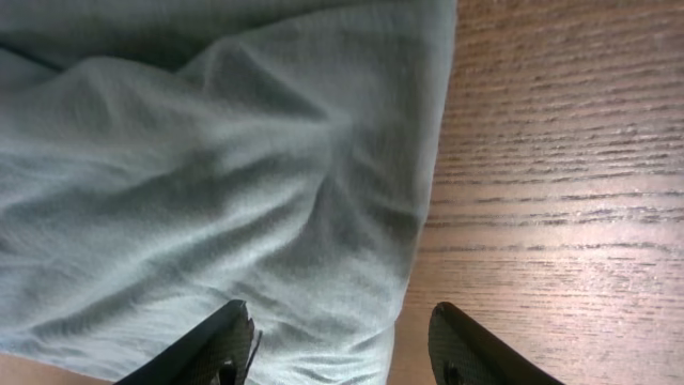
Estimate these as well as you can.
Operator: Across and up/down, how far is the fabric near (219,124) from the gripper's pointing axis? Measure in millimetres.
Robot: Move the gripper 33 millimetres left and 48 millimetres up.
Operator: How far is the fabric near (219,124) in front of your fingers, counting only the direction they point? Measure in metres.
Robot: Around 0.021 metres to go.
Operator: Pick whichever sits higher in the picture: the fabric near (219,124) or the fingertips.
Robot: The fabric near (219,124) is higher in the picture.
